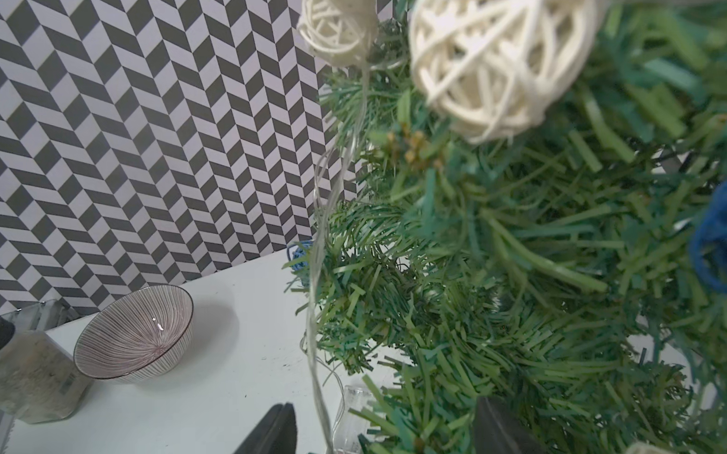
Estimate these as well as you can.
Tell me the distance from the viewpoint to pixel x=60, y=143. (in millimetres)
Roughly 339 mm from the viewpoint.
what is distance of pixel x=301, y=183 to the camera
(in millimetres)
That's 509 mm.
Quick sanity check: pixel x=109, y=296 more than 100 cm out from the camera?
No
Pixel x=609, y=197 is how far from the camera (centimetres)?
Pixel x=609, y=197 sits about 8.2 cm away.
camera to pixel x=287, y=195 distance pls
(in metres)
0.508 m from the camera.
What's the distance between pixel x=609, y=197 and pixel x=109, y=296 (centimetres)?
That's roughly 58.6 cm.
